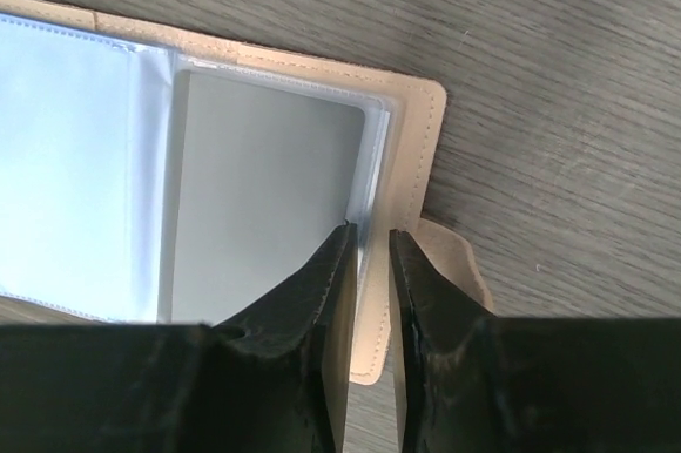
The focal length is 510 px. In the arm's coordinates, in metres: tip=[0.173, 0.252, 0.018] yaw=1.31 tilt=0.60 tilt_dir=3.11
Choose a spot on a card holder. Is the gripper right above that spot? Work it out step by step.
Card holder: pixel (55, 90)
Spot straight below the gripper: (370, 236)
Offset right in the picture: about -0.091 m
Offset up in the picture: about 0.043 m
Picture right, in the arm's axes = (cos(yaw), sin(yaw)) = (cos(1.31), sin(1.31)) = (0.258, 0.966)
Picture up, in the arm's axes = (-sin(yaw), cos(yaw)) = (-0.966, 0.258)
Move = offset right * picture right + offset up * picture up = -0.091 * (0.258, 0.966) + 0.043 * (-0.966, 0.258) = (-0.065, -0.077) m
Goal = tip + move = (0.173, 0.252) + (-0.065, -0.077) = (0.108, 0.175) m
Length of the move = sqrt((-0.065)^2 + (-0.077)^2) = 0.101 m
Lined up (within 0.02 m)? 0.101 >= 0.02, so no
